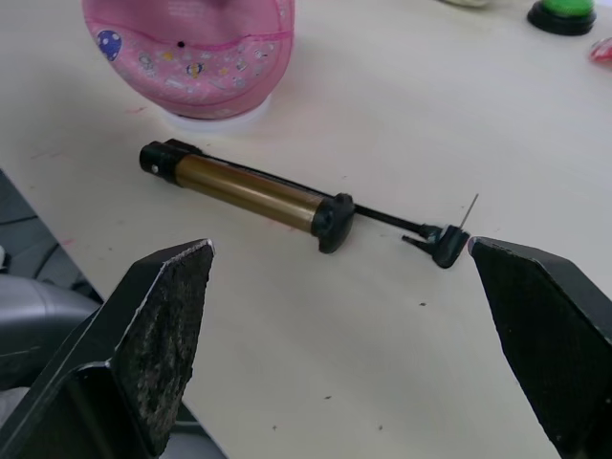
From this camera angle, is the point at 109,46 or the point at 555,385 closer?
the point at 555,385

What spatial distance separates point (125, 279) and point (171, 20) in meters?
0.29

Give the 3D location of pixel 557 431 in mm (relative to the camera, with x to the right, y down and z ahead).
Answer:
(46, 38, 68)

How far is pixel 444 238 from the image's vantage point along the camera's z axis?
257 millimetres

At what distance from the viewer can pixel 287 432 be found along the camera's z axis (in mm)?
206

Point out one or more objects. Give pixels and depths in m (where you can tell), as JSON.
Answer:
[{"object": "needle", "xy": [469, 211]}, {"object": "flattened pink ball", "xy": [192, 49], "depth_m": 0.298}]

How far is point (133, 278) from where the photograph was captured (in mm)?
70

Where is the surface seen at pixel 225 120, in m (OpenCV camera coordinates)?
(-0.076, -0.100, 0.354)

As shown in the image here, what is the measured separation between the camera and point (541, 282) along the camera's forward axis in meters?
0.07

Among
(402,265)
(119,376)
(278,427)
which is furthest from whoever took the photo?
(402,265)

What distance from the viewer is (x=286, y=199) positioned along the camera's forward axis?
0.907 ft

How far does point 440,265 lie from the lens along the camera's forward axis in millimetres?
257

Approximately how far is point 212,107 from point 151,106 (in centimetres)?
11.4

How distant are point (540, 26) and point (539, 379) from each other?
609 mm

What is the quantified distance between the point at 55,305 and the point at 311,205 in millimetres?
372

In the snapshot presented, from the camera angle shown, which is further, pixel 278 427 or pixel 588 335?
pixel 278 427

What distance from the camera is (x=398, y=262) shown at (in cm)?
27.4

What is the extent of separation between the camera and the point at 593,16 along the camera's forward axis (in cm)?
49.6
